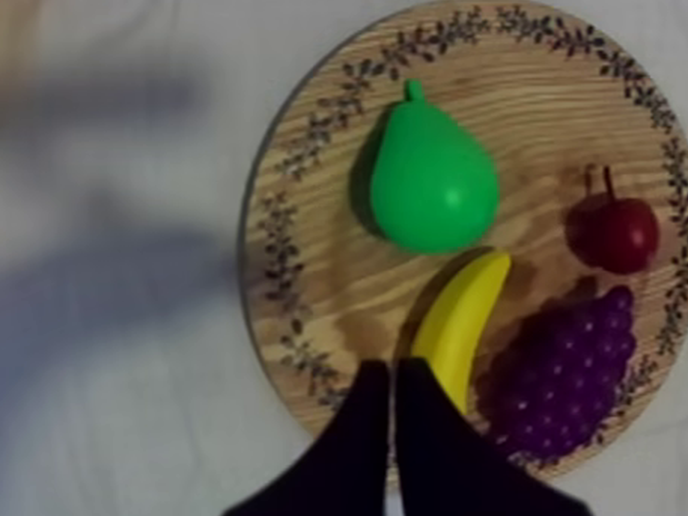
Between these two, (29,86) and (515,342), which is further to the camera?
(515,342)

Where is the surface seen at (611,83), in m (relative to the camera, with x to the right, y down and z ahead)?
(0.187, -0.124, 0.366)

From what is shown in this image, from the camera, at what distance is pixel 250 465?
0.350m

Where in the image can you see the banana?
[456,327]

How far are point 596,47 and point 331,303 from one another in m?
0.253

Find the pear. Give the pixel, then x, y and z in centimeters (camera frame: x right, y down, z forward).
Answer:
(432, 185), at (4.6, -3.7, 29.8)

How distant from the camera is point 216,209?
0.336m

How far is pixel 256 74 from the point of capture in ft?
1.092

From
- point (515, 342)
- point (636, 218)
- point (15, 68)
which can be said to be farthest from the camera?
point (515, 342)

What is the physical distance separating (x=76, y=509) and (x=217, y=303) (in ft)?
0.570

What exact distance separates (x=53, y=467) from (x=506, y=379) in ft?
0.979

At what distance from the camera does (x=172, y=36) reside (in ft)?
1.054

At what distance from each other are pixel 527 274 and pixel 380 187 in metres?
0.128

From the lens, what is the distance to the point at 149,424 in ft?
1.107

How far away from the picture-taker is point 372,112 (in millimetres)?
336

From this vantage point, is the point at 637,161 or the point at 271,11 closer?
the point at 271,11

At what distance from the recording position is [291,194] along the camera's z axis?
0.332 m

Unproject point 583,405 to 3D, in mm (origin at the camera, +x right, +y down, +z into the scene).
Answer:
(146, 91, 329)

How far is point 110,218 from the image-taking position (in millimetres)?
325
